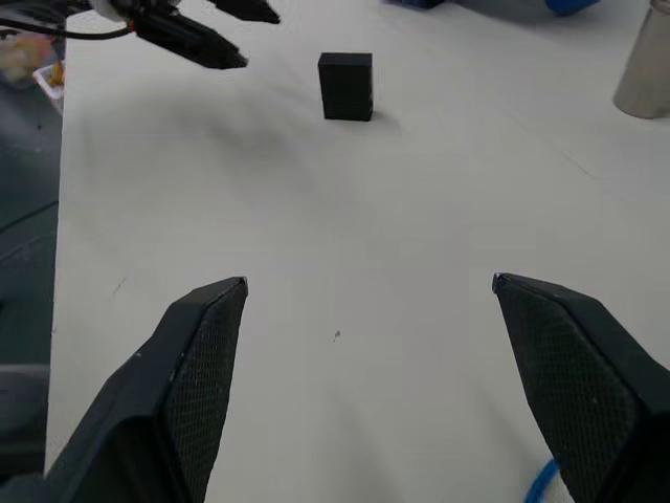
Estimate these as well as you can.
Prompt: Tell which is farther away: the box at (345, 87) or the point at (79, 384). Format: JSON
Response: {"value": "box at (345, 87)"}

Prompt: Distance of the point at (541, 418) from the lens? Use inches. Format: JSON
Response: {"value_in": 3.2}

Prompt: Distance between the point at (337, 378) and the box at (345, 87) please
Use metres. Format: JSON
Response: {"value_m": 0.241}

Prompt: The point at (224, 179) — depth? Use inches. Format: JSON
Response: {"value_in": 12.8}

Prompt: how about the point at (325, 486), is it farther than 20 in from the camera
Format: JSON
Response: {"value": false}

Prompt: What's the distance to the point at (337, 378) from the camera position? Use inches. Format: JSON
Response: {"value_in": 8.2}

